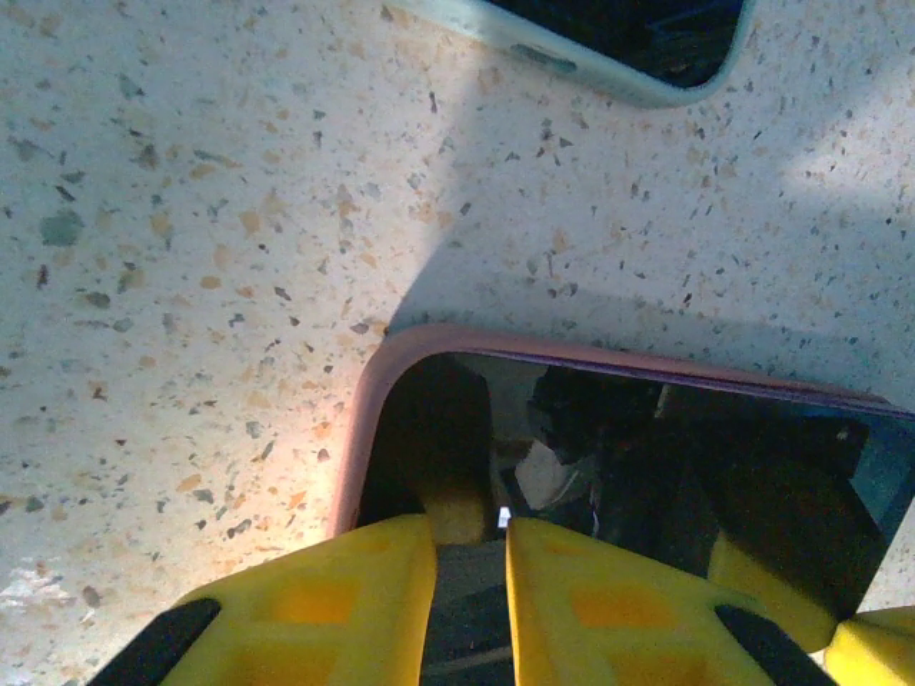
The pink case at pixel (358, 429) closer than 1.4 centimeters to the fingertips?
1. No
2. Yes
1

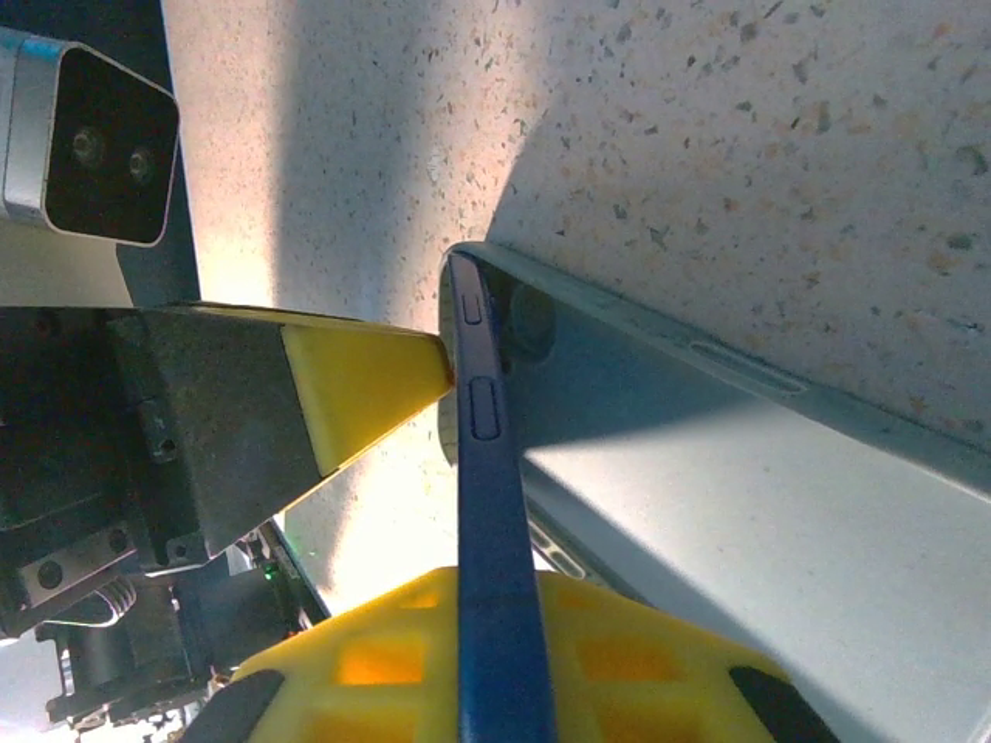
The phone case at pixel (726, 496) closer than 10 centimeters to the fingertips?
1. Yes
2. No
1

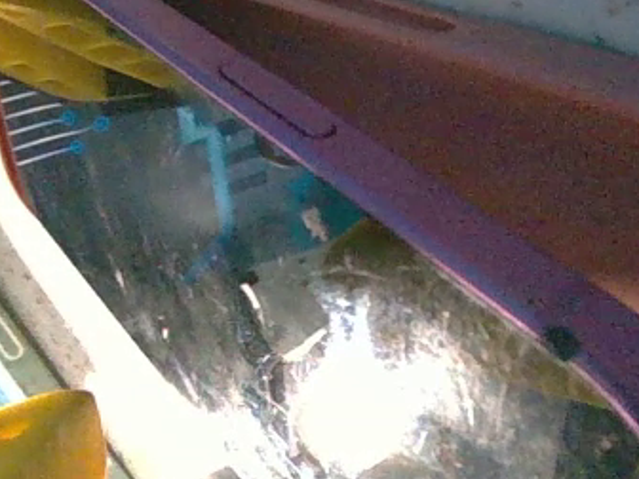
The phone at pixel (333, 373) closer than 3 centimeters to the fingertips?
1. Yes
2. No
1

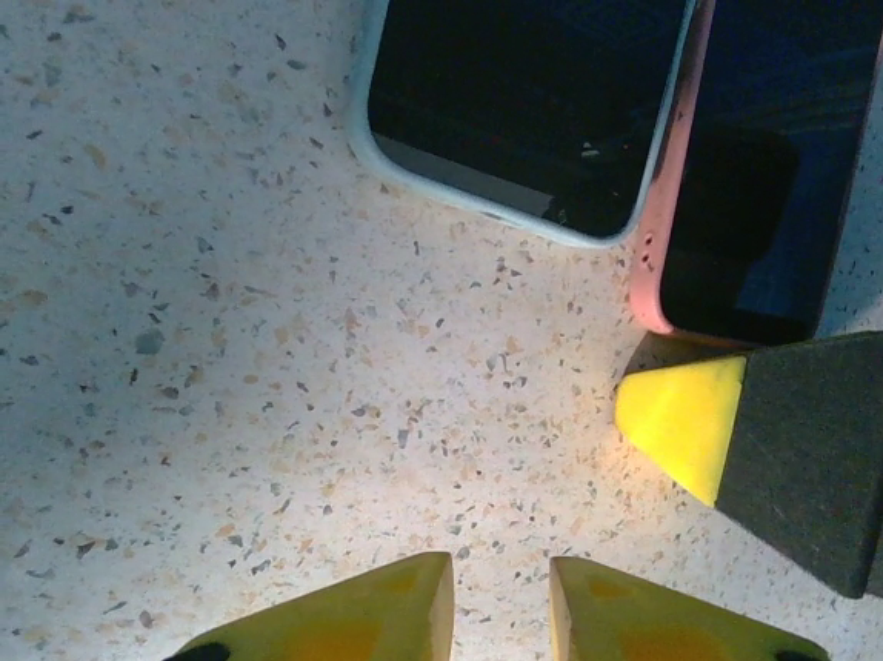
The white-rimmed phone at pixel (523, 93) closer than 7.3 centimeters to the fingertips?
1. No
2. Yes
1

